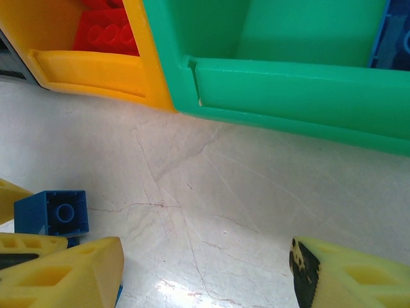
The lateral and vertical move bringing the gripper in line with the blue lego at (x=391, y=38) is 6.9 cm right and 7.0 cm up.
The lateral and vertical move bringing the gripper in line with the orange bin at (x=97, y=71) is 6.1 cm left and 5.2 cm up.
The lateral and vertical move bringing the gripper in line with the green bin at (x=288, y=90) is 2.9 cm right and 5.4 cm up.
